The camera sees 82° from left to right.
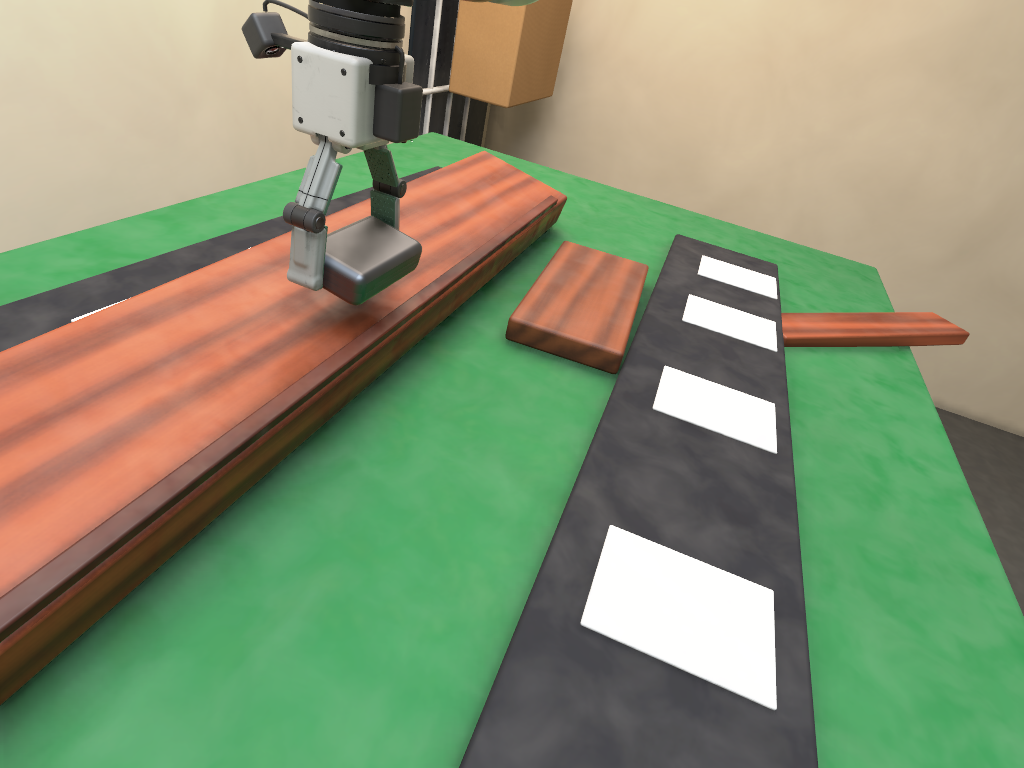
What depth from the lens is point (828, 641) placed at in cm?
40.9

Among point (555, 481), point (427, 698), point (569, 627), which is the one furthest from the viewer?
point (555, 481)

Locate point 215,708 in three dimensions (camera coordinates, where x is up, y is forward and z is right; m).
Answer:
(-0.165, 0.301, -0.151)

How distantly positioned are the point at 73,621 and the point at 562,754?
0.840 feet

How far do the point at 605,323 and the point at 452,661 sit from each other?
423 millimetres

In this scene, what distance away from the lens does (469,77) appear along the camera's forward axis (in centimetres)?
175.3

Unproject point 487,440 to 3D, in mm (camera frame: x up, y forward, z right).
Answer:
(-49, 513, -21)

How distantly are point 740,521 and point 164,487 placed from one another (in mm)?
402

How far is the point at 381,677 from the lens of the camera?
1.083 feet

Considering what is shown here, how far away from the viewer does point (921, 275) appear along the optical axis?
2117mm

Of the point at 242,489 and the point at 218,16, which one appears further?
the point at 218,16

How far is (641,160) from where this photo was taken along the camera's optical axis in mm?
2274

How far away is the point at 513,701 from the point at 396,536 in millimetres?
139

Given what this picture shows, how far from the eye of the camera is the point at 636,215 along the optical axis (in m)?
1.137

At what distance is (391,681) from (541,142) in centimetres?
235.0

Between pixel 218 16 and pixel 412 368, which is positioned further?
pixel 218 16

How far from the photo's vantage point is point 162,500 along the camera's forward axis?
1.062 ft

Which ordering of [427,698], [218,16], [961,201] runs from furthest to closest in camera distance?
[961,201] → [218,16] → [427,698]

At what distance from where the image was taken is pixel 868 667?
398 millimetres

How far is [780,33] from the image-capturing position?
6.348 feet

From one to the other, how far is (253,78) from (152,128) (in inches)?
10.45

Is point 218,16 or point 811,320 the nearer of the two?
point 811,320

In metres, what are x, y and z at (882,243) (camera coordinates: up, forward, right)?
(0.501, 2.114, 1.322)
